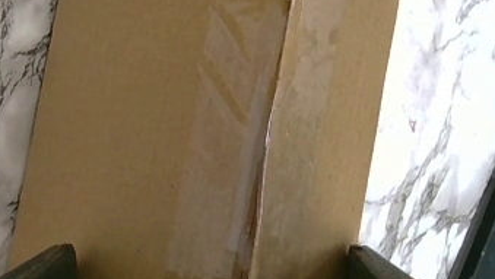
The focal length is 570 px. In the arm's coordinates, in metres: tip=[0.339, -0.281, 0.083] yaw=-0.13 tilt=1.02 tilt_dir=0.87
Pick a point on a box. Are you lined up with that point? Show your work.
Box: at (219, 48)
Where the gripper would land if lowered vertically: (207, 258)
Gap right in the picture ≈ -0.013 m (measured parallel to the ground, though from here the point appears right of the landing spot)
Gap up in the picture ≈ 0.051 m
Picture right, in the arm's axes = (cos(yaw), sin(yaw)) = (cos(-0.13), sin(-0.13)) = (0.992, -0.130)
Picture up, in the arm's axes = (-sin(yaw), cos(yaw)) = (0.130, 0.992)
Move = gap right × picture right + gap up × picture up = -0.013 × (0.992, -0.130) + 0.051 × (0.130, 0.992) = (-0.006, 0.052) m
Target = tip + move = (0.339, -0.281) + (-0.006, 0.052) = (0.333, -0.229) m
Distance to move = √((-0.006)² + 0.052²) = 0.052 m
Lined up (within 0.02 m)? 0.052 ≥ 0.02, so no
